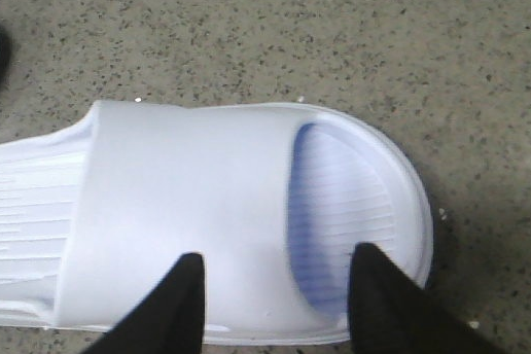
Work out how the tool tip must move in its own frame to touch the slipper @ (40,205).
left 4.1 inches, down 1.2 inches and forward 4.0 inches
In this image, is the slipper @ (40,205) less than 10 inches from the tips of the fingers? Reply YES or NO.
YES
